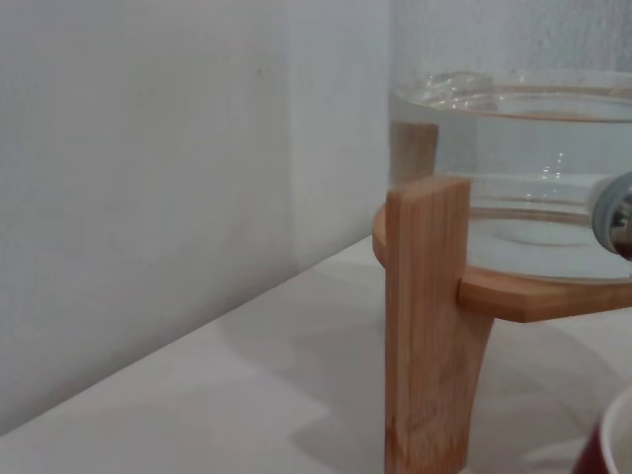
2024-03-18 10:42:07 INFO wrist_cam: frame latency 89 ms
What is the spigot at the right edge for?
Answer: It is used to let liquid out of the container.
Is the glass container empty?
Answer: No, it is partly filled with clear liquid.
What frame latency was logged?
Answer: The logged frame latency was 89 ms.
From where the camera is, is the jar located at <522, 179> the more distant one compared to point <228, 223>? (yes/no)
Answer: no
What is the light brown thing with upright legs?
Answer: A wooden stand.
